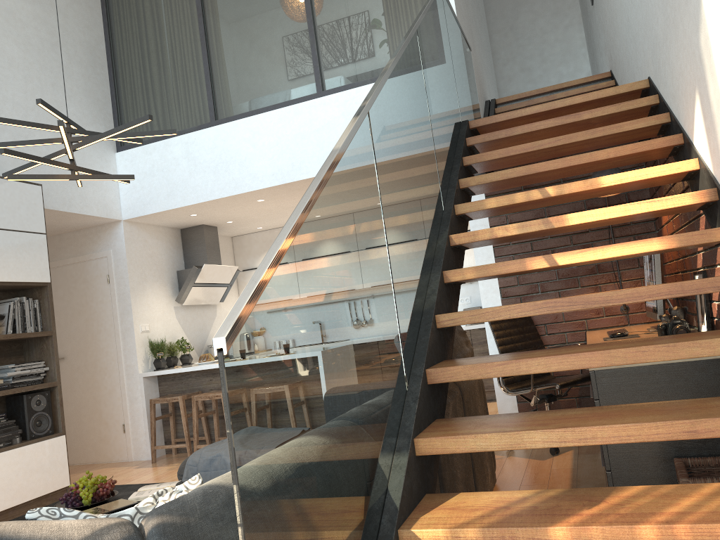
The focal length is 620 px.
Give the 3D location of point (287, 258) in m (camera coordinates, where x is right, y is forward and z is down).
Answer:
(-0.16, 1.33, -0.02)

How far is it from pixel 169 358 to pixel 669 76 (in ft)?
17.2

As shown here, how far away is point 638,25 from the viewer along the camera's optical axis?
385 centimetres

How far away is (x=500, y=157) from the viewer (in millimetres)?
3525

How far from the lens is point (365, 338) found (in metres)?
1.72

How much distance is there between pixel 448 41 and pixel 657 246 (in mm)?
2379

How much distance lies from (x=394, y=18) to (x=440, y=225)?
321 cm

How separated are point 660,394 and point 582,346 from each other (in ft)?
2.46

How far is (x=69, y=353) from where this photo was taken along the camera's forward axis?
6484 millimetres

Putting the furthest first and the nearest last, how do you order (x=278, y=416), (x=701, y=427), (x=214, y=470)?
1. (x=214, y=470)
2. (x=701, y=427)
3. (x=278, y=416)

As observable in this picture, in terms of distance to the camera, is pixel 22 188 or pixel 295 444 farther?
pixel 22 188

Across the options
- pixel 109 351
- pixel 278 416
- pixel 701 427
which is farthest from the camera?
pixel 109 351

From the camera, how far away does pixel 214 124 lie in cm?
600

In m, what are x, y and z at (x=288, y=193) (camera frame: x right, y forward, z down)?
(-0.70, 6.14, -0.75)

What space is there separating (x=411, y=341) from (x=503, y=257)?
305cm

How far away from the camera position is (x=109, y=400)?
6.30 meters

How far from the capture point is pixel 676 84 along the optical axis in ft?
9.82

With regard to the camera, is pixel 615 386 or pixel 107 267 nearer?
pixel 615 386

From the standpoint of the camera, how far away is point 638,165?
4703 mm

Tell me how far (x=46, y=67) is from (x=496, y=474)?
5166mm

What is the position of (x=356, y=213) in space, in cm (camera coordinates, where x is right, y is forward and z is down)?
(-1, 181, -16)

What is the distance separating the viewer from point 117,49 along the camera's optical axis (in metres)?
6.46

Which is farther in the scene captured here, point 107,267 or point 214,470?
point 107,267
